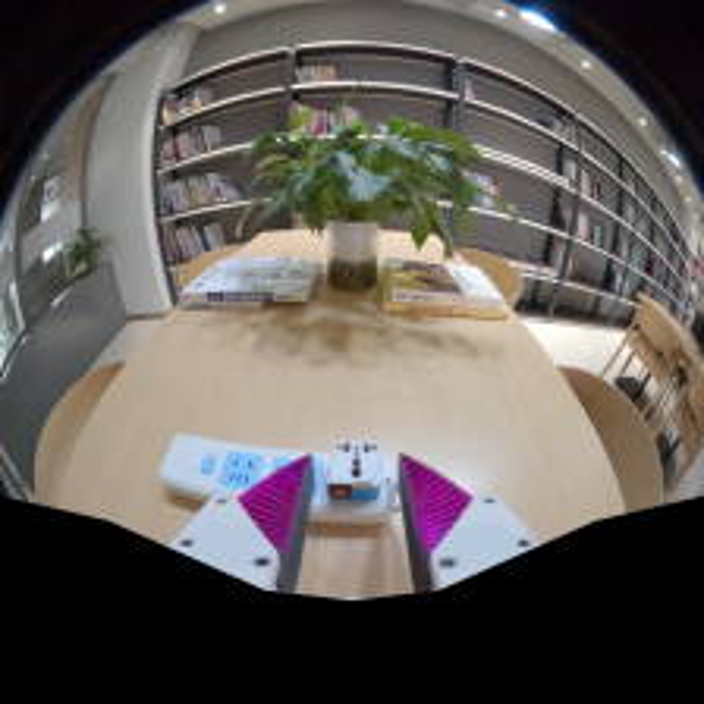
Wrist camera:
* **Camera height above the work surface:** 8.6 in
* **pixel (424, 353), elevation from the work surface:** 0.0 in
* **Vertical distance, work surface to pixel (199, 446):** 1.2 in
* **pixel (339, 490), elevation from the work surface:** 2.0 in
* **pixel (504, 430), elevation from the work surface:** 0.0 in
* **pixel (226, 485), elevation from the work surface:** 1.2 in
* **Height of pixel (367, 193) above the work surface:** 7.7 in
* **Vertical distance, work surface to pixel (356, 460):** 2.2 in
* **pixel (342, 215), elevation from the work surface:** 5.6 in
